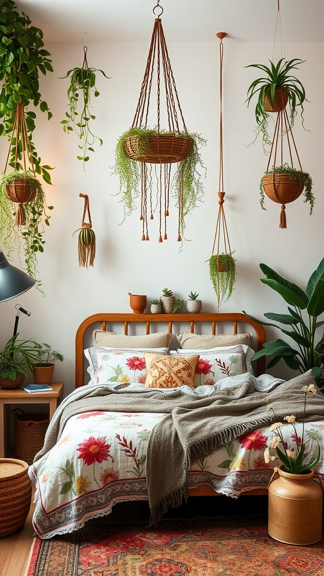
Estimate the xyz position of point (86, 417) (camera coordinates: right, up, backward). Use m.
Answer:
(-0.43, -0.74, -3.29)

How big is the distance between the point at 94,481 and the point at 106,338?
1.77 meters

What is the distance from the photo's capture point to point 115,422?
315 centimetres

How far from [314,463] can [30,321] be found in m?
2.68

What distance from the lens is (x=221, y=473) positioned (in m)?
3.03

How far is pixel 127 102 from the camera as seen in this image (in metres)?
4.71

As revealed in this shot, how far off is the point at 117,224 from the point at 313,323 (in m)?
1.75

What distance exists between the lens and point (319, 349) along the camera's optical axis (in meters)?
4.57

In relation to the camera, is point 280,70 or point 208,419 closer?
point 208,419

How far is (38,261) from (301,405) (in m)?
2.45

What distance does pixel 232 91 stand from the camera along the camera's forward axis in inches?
187

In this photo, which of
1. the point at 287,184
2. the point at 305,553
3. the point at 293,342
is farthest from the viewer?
the point at 293,342

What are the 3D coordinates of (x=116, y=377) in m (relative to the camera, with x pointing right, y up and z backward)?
(-0.33, -0.64, -4.14)

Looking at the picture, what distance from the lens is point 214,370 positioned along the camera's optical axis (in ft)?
13.8

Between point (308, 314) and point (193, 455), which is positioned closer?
point (193, 455)

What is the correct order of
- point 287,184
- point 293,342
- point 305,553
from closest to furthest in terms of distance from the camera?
point 305,553
point 287,184
point 293,342

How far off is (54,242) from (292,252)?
1.97 metres

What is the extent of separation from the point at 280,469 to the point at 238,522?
452mm

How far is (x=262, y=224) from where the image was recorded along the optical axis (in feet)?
15.8

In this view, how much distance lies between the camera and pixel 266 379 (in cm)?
410

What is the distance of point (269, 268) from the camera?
4.54 metres

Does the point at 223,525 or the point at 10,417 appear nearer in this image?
the point at 223,525

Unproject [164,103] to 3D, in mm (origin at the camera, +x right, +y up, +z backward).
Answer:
(21, 1516, -4746)
